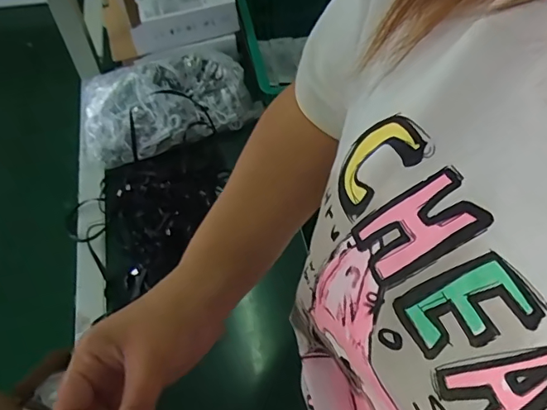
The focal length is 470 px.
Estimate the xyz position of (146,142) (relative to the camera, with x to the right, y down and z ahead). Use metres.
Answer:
(-0.211, -0.103, 0.770)

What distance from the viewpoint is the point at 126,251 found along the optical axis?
68.9 centimetres

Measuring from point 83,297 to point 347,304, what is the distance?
538 millimetres

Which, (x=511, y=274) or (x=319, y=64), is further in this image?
(x=319, y=64)

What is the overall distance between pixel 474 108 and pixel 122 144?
672 mm

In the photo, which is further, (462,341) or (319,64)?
(319,64)

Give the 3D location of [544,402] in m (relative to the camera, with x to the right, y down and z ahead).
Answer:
(0.091, 0.067, 0.161)

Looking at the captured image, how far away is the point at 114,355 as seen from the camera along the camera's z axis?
28.1cm

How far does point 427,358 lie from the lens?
0.641ft

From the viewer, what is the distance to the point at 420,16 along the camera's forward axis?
0.696 feet

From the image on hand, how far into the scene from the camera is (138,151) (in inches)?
30.92

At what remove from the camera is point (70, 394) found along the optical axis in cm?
27.1

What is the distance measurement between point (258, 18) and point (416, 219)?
3.346 ft

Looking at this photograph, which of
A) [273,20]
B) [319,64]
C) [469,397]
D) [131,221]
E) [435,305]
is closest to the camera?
[469,397]

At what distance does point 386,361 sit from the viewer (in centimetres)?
20.4

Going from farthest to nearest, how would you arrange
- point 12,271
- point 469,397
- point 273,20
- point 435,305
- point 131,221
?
point 273,20 > point 12,271 > point 131,221 > point 435,305 > point 469,397

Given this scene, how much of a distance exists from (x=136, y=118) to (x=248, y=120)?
193mm

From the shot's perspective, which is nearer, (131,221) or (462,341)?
(462,341)

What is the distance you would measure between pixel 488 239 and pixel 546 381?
5.5 centimetres

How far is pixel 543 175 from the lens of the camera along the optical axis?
7.17 inches

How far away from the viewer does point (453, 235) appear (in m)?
0.197

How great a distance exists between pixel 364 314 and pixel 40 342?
3.579ft

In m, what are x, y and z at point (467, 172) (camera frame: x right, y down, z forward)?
(0.080, -0.014, 0.197)
